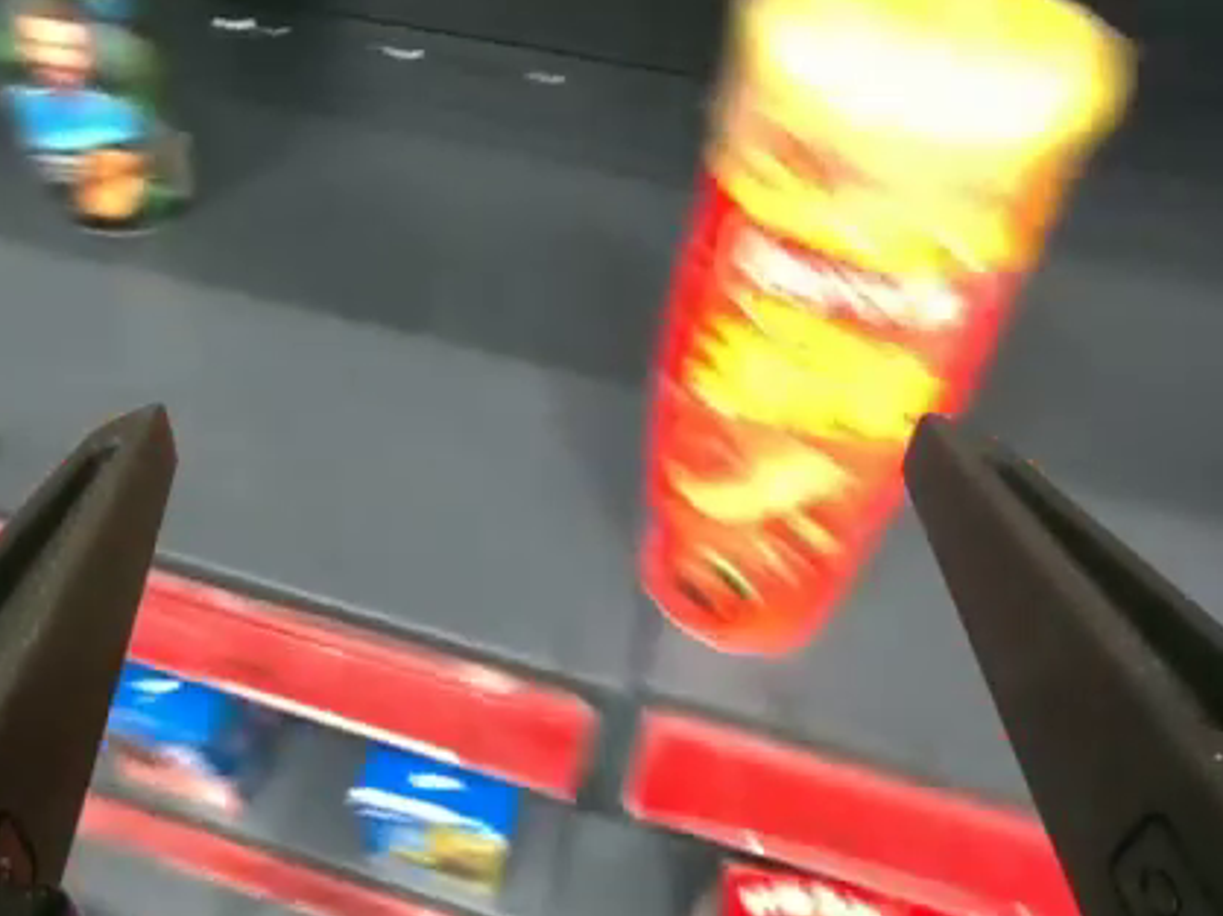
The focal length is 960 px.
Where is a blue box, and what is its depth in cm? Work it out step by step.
Pixel: (434, 809)
Edge pixels: (349, 791), (509, 839)
Span in pixels = sqrt((509 - 349)^2 + (839 - 791)^2) = 167 px
Actual span ≈ 9.8 cm
Depth = focal length * actual span / span in pixels = 960 * 9.8 / 167 = 56.3 cm
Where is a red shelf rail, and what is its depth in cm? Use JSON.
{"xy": [460, 709], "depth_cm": 35.1}
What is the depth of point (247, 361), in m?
0.413
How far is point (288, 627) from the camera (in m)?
0.354
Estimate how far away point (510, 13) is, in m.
0.458
